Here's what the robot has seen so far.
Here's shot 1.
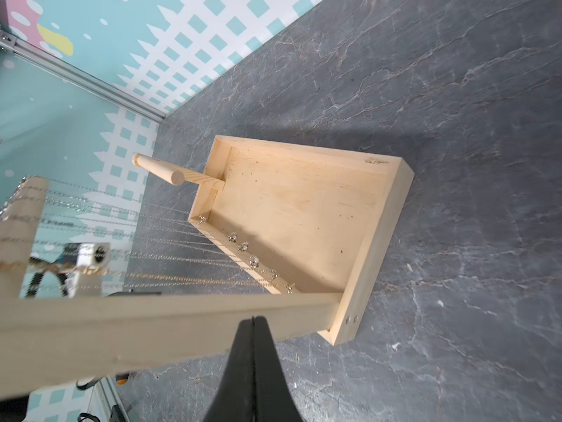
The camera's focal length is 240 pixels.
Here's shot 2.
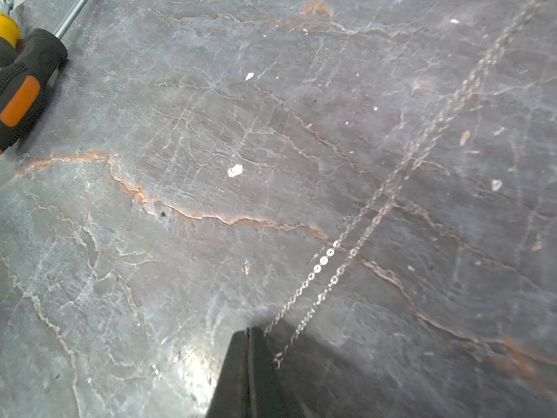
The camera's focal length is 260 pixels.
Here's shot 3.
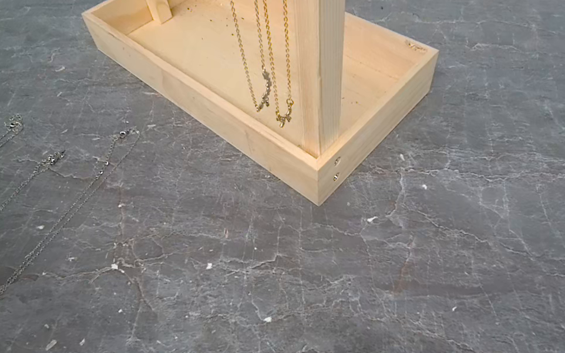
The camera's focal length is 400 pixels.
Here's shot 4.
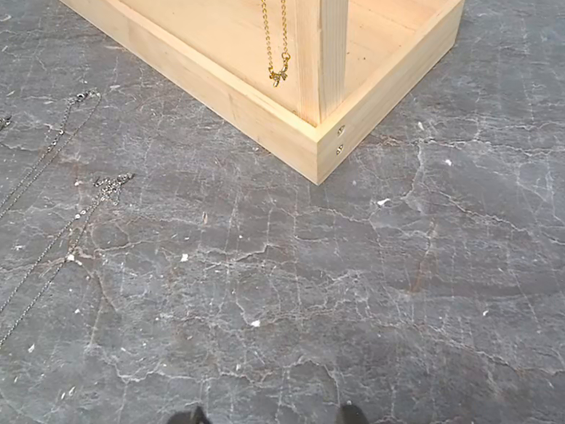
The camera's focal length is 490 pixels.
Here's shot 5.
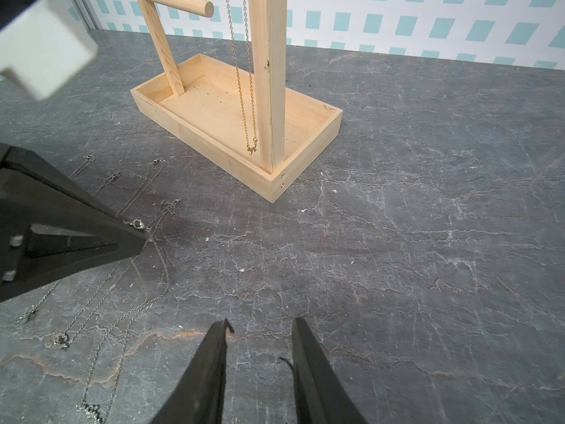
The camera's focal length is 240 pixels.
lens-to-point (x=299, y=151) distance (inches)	11.4
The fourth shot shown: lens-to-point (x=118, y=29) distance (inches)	14.0
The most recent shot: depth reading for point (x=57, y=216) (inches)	4.4
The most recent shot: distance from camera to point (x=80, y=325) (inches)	8.1
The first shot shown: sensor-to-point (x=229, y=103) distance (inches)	18.4
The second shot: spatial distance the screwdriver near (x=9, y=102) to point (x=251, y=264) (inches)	7.6
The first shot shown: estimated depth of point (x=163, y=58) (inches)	21.1
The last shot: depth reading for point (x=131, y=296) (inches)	8.7
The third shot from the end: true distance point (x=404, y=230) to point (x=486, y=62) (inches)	7.8
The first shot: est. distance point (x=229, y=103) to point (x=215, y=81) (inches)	4.4
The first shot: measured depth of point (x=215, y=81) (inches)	20.8
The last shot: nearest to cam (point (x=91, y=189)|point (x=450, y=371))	point (x=450, y=371)
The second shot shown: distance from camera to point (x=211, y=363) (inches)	4.1
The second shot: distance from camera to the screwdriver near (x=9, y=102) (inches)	6.0
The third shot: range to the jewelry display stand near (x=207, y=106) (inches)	12.8
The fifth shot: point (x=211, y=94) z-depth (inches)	16.4
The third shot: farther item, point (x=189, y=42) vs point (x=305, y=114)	point (x=189, y=42)
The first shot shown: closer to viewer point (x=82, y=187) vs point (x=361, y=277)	point (x=361, y=277)
